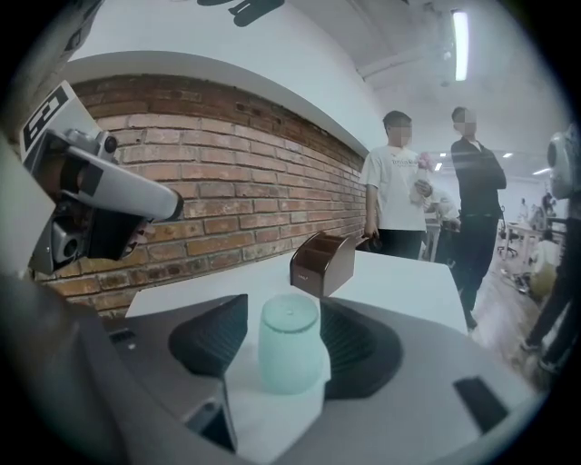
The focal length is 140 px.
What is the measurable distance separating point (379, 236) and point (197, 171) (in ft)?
3.78

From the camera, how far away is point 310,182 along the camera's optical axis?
2.244 feet

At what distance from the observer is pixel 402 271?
33.0cm

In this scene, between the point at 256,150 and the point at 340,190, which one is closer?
the point at 256,150

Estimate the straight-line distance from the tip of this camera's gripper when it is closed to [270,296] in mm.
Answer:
214

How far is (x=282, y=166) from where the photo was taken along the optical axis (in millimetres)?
565

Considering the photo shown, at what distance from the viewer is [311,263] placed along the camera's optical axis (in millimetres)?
295

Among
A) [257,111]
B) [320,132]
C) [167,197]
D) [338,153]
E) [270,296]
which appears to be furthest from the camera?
[338,153]

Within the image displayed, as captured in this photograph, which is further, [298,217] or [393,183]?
[393,183]

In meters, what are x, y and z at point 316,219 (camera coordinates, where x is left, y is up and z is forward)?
(-0.171, 0.072, 0.730)

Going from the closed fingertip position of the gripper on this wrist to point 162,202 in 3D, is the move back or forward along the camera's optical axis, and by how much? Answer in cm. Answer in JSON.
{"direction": "back", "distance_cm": 3.3}

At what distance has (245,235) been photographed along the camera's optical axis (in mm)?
481

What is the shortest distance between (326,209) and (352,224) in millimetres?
401

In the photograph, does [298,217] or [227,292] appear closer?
[227,292]

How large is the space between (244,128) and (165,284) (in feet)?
1.98

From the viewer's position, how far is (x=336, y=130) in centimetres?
67.9

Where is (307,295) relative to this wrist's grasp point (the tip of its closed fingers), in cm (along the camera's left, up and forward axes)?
(-5.7, -8.8, 17.9)

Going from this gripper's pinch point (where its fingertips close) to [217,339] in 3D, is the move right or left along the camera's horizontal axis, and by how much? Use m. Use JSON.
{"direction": "left", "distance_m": 0.031}

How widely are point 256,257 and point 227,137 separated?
1.492ft

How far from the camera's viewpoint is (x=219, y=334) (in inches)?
2.52

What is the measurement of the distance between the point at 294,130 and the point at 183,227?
2.142ft

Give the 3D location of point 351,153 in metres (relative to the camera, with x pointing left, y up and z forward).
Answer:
(-0.563, 0.662, 0.991)

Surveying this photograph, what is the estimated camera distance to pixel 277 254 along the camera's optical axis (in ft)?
1.89

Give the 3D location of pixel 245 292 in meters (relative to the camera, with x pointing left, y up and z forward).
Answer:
(0.096, -0.148, 0.311)

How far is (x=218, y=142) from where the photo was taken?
0.39 m

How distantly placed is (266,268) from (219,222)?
22.0 cm

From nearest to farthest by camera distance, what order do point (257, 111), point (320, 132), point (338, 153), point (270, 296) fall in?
point (270, 296)
point (257, 111)
point (320, 132)
point (338, 153)
